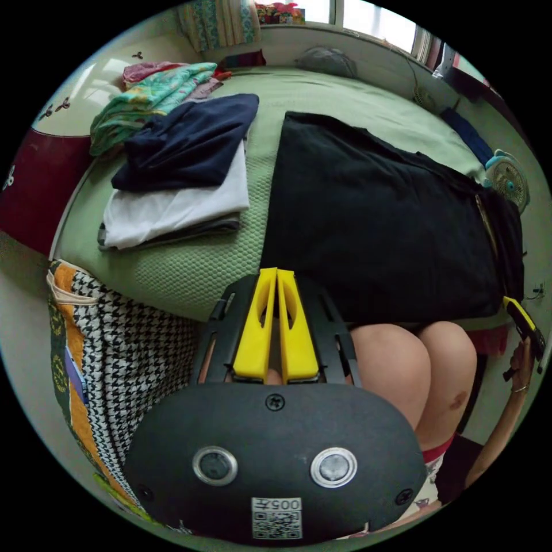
Find the depth of the surface at (362, 245). In centimeters, please. Leave out the unit. Answer: 22.4
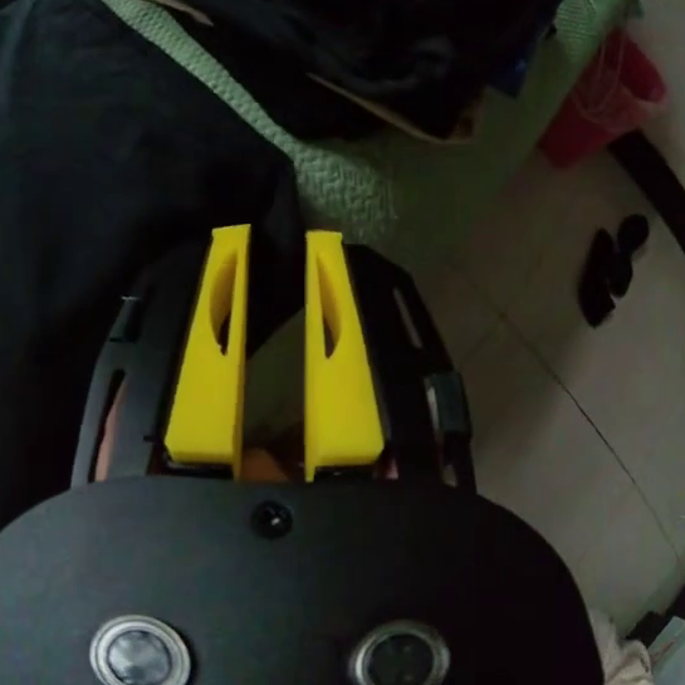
Find the depth of the surface at (257, 502). In centimeters, please. Leave out the unit. Answer: 5.6
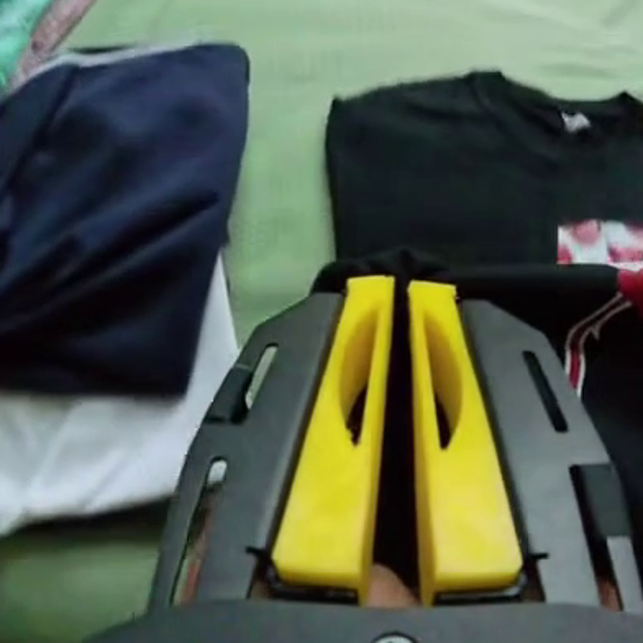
Find the depth of the surface at (433, 59). In centimeters, please. Leave out the unit. Answer: 50.5
